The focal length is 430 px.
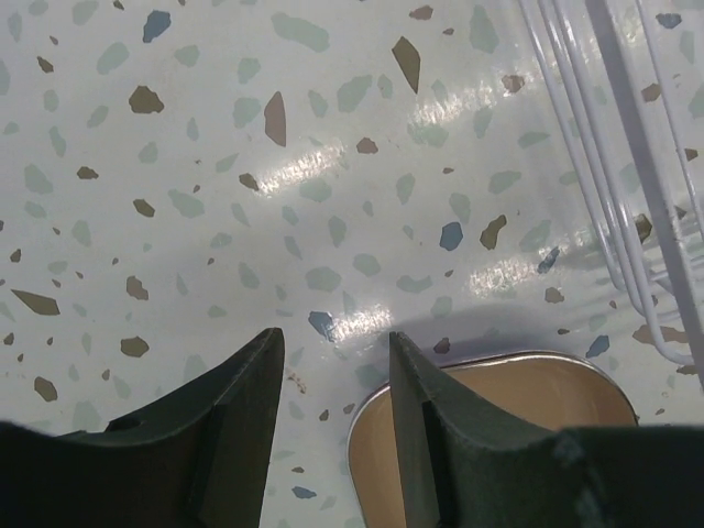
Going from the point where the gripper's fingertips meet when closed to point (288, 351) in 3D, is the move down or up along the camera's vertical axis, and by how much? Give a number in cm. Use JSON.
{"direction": "down", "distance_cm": 2.6}

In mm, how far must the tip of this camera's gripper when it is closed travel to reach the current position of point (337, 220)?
102

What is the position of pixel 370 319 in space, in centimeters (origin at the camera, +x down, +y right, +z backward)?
(3.0, 0.6, -24.9)

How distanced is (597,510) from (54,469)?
1.82 inches

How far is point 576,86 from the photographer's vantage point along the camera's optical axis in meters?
0.209

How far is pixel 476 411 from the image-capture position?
0.080 metres

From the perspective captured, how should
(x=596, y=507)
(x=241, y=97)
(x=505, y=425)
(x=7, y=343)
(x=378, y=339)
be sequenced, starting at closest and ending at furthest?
(x=596, y=507), (x=505, y=425), (x=241, y=97), (x=378, y=339), (x=7, y=343)

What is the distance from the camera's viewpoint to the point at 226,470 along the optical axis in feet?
0.264

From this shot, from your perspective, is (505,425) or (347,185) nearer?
(505,425)

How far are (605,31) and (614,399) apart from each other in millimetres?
177

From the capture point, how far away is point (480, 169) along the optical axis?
0.223 m

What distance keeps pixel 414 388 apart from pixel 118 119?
9.11 inches

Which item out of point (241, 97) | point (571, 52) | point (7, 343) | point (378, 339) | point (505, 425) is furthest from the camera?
point (7, 343)

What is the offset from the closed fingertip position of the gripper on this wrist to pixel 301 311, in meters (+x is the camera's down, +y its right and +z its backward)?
(0.002, -0.025, -0.104)

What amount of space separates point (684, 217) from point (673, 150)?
1.38 inches

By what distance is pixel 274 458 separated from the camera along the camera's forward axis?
0.912 ft

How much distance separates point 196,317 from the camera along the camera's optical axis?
260 millimetres

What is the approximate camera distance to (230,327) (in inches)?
10.21

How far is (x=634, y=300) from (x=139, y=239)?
0.926 ft

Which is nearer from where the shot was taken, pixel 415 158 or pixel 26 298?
pixel 415 158

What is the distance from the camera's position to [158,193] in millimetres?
244

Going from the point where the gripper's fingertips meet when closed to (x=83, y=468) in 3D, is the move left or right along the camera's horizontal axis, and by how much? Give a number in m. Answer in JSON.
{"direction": "left", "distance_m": 0.020}

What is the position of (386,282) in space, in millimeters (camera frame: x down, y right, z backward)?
(8, 16, -242)

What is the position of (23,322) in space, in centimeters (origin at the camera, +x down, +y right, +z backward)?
(3.6, -21.7, -27.4)

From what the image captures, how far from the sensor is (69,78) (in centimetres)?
23.4

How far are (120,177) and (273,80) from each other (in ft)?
0.345

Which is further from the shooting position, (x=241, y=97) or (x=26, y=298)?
(x=26, y=298)
